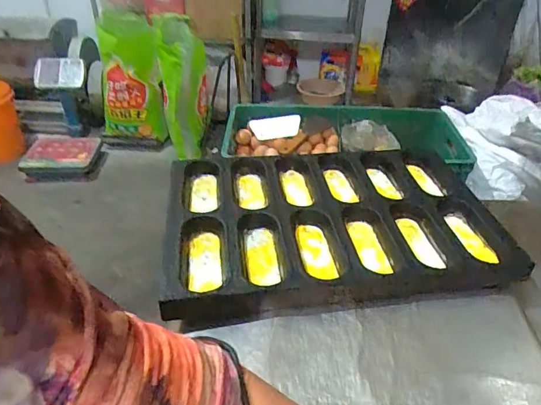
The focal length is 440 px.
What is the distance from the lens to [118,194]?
1.912 metres

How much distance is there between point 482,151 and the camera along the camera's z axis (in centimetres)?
118.4

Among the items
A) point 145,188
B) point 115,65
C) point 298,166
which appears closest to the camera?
point 298,166

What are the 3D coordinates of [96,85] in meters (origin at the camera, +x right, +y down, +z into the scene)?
(-0.867, -0.589, 2.275)

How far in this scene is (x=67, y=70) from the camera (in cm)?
214.9

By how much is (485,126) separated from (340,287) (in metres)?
0.897

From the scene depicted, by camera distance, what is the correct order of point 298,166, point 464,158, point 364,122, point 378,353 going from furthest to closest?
1. point 364,122
2. point 464,158
3. point 298,166
4. point 378,353

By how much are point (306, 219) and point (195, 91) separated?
167.1 centimetres

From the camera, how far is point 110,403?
241 mm

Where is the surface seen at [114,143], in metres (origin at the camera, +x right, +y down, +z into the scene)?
(-0.854, -0.326, 2.486)

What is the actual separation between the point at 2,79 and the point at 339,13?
1.833 metres

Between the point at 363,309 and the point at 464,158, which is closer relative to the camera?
the point at 363,309

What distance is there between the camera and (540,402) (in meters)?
0.586

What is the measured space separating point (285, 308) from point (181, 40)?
1.718 metres

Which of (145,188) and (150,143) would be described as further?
(150,143)

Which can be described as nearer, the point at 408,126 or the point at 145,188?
the point at 408,126

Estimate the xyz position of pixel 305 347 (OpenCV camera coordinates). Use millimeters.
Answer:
(50, 209, 633)

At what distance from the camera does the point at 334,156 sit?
3.411 ft

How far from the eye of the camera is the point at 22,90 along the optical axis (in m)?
2.373

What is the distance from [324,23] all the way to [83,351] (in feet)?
9.271

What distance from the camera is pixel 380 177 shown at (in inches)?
39.18

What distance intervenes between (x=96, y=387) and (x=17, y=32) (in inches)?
101.83

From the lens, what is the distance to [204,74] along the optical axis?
91.33 inches
